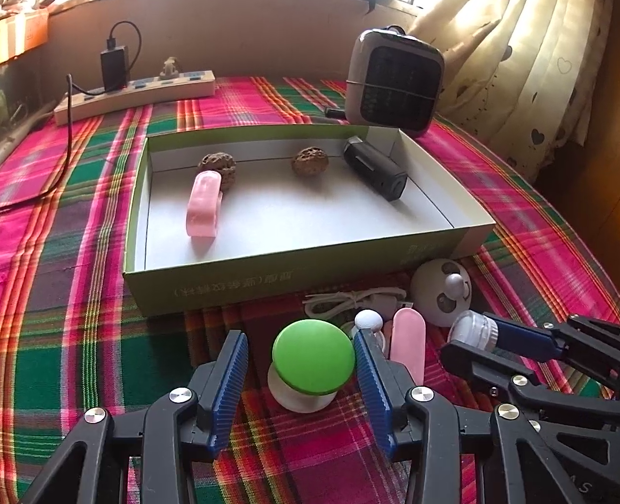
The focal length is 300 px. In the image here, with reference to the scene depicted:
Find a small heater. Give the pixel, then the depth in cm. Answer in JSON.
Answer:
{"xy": [394, 77], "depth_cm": 29.5}

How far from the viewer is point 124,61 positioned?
0.975ft

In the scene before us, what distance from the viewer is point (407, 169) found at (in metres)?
0.279

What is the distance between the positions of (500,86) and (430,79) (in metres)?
0.524

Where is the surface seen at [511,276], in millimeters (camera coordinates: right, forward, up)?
(170, 210, -20)

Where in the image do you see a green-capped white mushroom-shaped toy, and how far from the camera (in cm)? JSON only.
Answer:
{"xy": [313, 356], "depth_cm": 11.0}

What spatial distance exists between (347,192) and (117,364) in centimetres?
20.4

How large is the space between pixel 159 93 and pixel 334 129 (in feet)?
0.894

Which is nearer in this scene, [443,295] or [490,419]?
[490,419]

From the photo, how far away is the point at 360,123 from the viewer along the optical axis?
336 millimetres

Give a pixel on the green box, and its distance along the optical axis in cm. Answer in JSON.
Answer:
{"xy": [300, 286], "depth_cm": 15.9}

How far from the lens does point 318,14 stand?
0.466 meters

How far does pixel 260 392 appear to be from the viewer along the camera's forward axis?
0.125 meters

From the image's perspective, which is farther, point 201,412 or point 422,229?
point 422,229

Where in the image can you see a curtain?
[532,53]

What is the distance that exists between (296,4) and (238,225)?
53.5 centimetres

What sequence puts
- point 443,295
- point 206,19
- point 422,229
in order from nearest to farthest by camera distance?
point 443,295, point 422,229, point 206,19

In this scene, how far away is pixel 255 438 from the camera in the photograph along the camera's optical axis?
10.9cm

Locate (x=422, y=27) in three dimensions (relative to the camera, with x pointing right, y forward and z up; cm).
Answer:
(23.8, 45.9, 46.8)

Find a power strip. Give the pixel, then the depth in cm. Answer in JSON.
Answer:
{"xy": [135, 94], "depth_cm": 32.5}

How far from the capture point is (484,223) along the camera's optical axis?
20.1 centimetres

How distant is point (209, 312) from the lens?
5.81 inches
